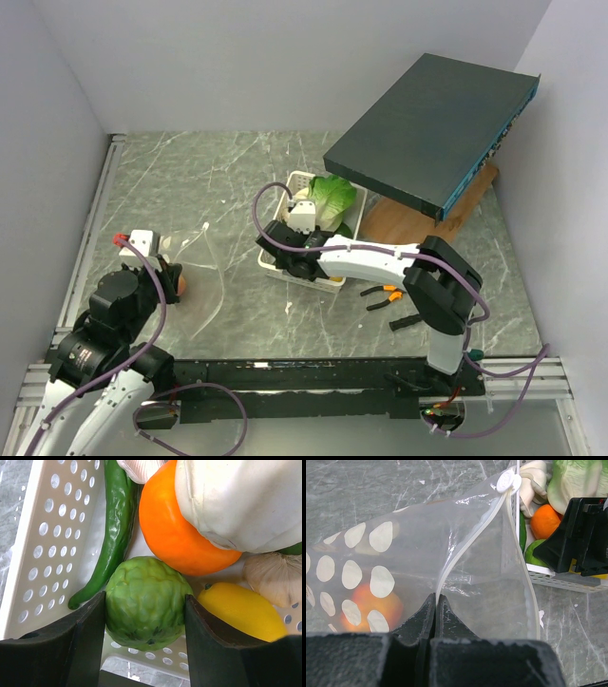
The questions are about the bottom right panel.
What's the as-the-crow-flies distance from the bag at (389, 554) to point (545, 524), in centimetres? -> I get 30.6 cm.
How far is the peach at (376, 604) from where the picture was taken, in centimetres? -> 19.4 cm.
Taking depth into account, what's the distance between the peach at (376, 604) and point (586, 481), in centimetres? -> Estimated: 37.3 cm.
What's the camera depth reading for the bag at (389, 554), in centimetres? -> Maybe 18.6 cm.
Report the depth value at point (383, 543). (Unit: centimetres) -> It's roughly 18.8 cm from the lens.
Is point (545, 524) more than 20 cm from where the picture was taken? -> yes
From this vantage point, how far off is point (399, 501), in centimetres? -> Depth: 40.1 cm.
